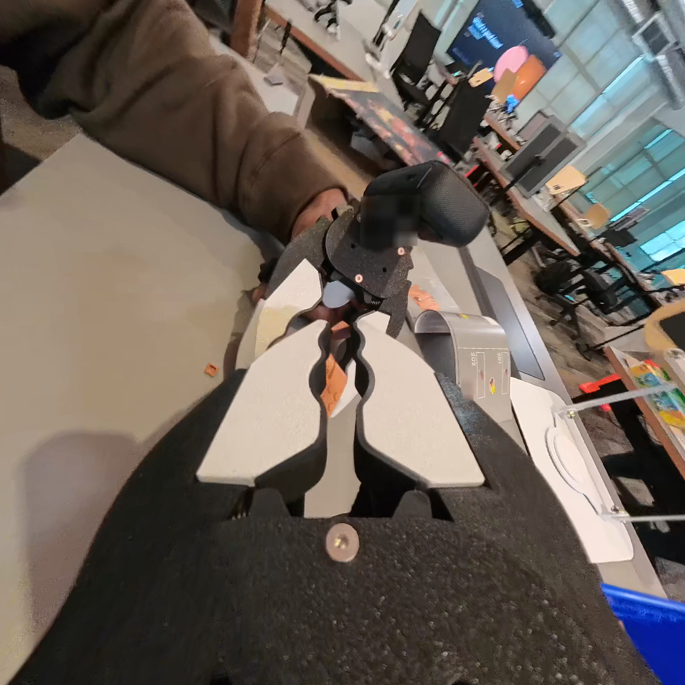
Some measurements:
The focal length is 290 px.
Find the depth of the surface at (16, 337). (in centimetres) 16.7 centimetres
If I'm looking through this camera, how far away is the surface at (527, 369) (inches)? 19.3 inches
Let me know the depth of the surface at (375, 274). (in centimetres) 21.4 centimetres
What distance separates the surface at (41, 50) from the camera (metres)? 0.218 metres
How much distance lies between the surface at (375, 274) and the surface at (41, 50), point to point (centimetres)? 30.5 centimetres
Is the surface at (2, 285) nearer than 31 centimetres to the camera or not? yes
